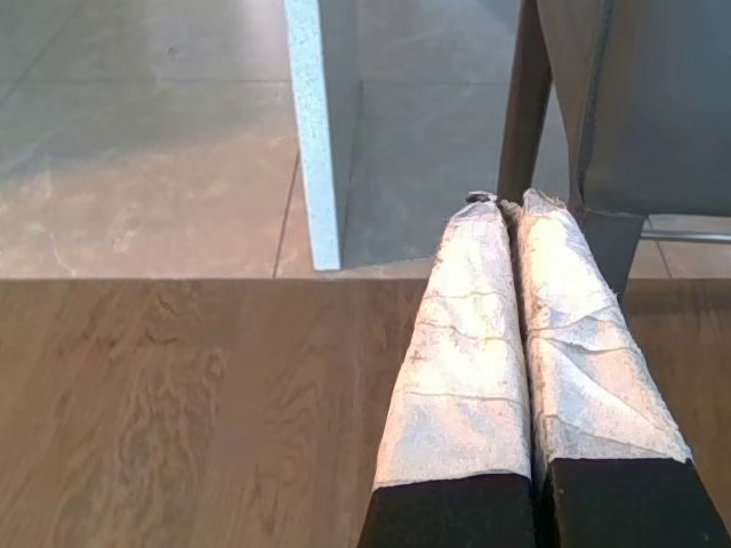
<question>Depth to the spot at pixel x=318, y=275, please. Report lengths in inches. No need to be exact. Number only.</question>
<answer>45</answer>
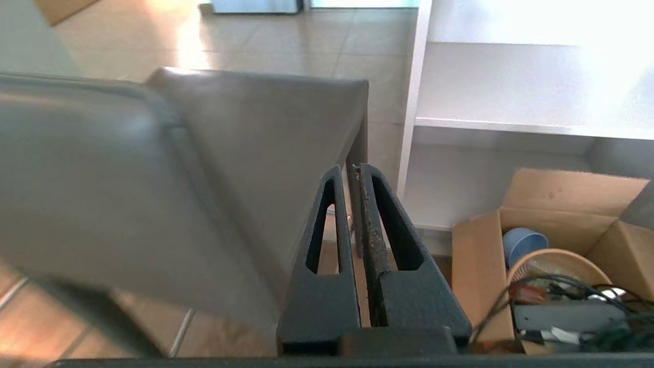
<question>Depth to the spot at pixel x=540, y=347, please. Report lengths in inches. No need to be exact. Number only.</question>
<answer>22</answer>
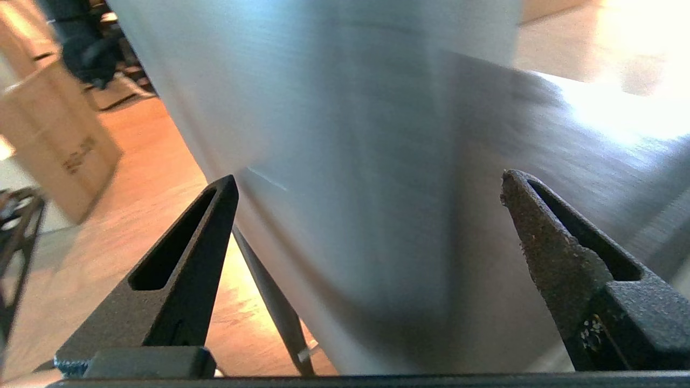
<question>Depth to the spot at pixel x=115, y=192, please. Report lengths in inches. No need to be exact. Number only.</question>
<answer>55</answer>
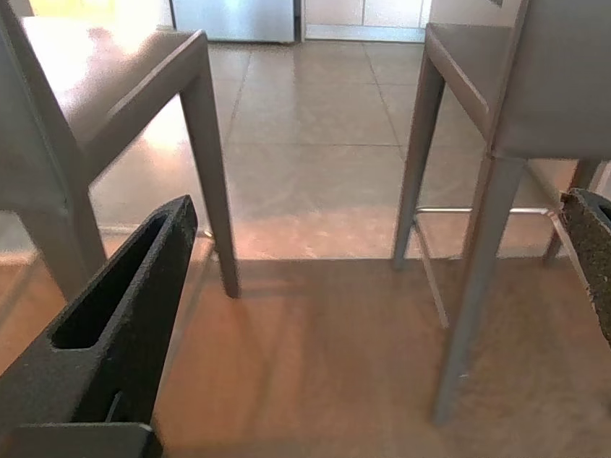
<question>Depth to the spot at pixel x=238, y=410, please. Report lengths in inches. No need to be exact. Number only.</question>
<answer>33</answer>
